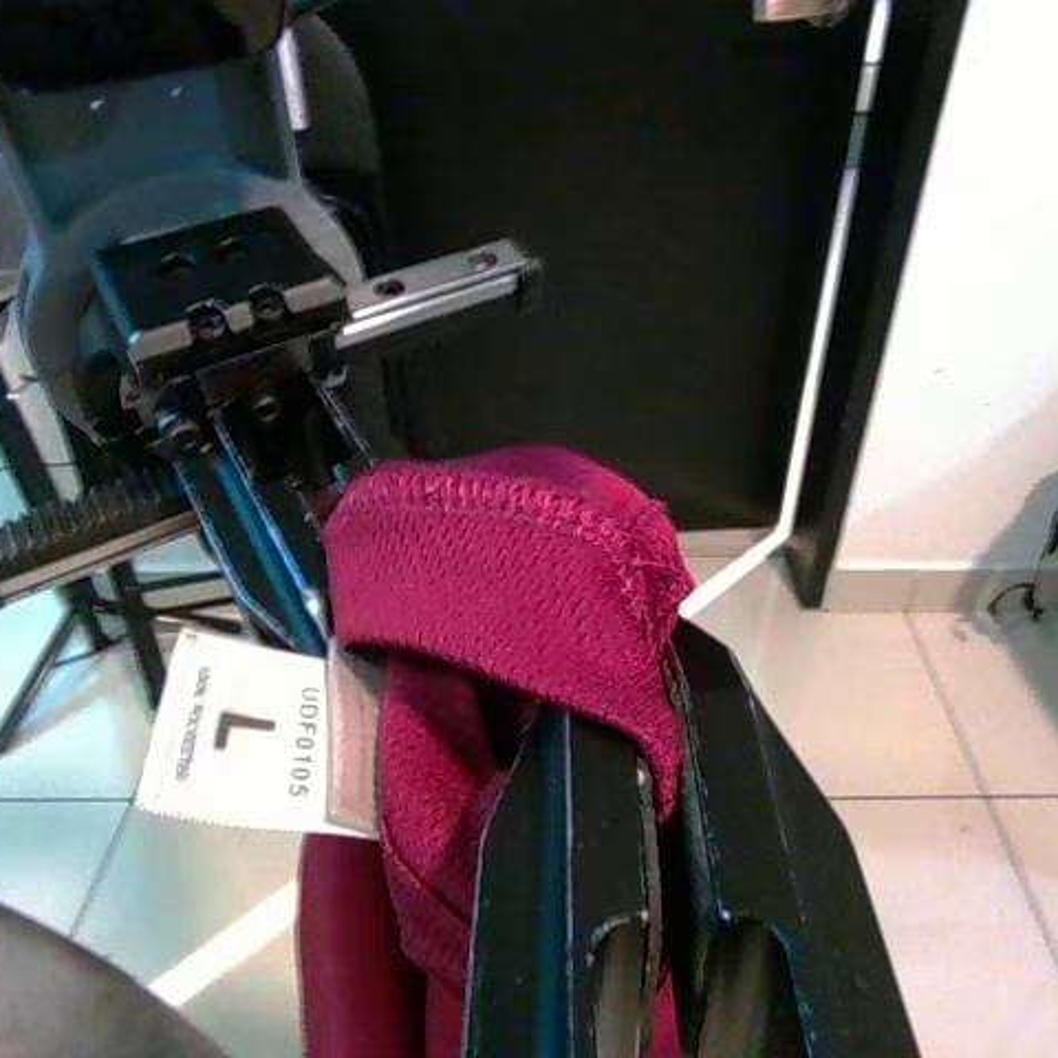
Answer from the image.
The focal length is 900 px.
Seen in the photo, is the red cloth @ 525,571 positioned left or right of the white tag?
Right
Vertically in the frame, which direction is the white tag from the red cloth @ 525,571: down or up?
Down
width of the white tag more than 0.06 m? Reply YES or NO.
NO
